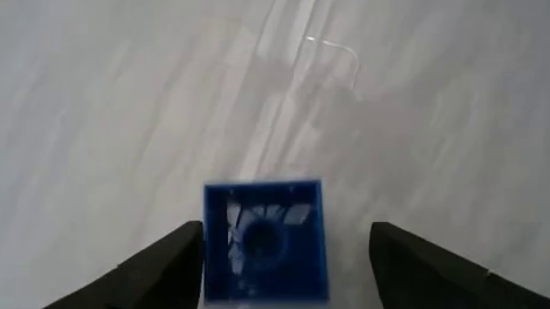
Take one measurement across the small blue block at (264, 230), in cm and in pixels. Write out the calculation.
Actual span ≈ 3.3 cm
Opposite edges: (264, 182), (266, 300)
Apparent span = sqrt((266 - 264)^2 + (300 - 182)^2) = 118 px
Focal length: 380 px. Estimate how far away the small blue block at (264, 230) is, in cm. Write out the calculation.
Distance = focal length * actual span / apparent span = 380 * 3.3 / 118 = 10.6 cm
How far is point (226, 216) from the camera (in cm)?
11.0
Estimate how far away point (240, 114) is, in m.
0.137
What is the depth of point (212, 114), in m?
0.138
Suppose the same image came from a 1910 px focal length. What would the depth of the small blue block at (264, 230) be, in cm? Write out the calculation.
Distance = focal length * actual span / apparent span = 1910 * 3.3 / 118 = 53.4 cm
